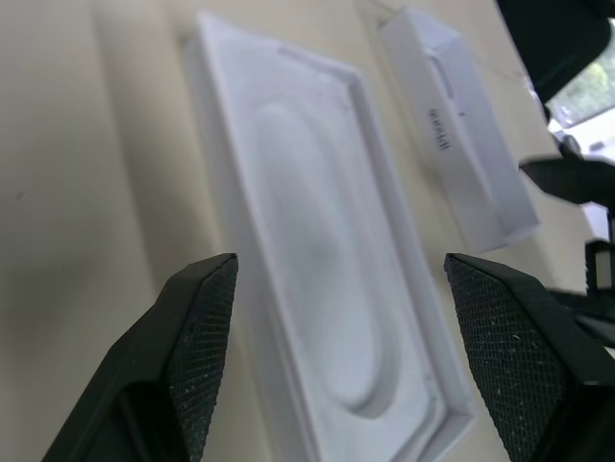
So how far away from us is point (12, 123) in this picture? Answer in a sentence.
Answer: Relative to the camera, point (12, 123) sits at a depth of 10.4 cm.
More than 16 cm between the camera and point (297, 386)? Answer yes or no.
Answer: No.
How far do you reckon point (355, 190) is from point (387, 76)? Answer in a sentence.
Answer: The vector from point (355, 190) to point (387, 76) has a length of 13.4 cm.
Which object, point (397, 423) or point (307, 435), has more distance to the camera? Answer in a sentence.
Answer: Of the two, point (397, 423) and point (307, 435), the farther is point (397, 423).
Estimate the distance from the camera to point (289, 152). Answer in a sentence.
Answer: The estimated depth of point (289, 152) from the camera is 17.4 cm.
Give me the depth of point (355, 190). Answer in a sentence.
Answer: Point (355, 190) is at a depth of 19.9 cm.
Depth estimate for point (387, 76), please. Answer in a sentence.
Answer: The image puts point (387, 76) at a depth of 28.6 cm.
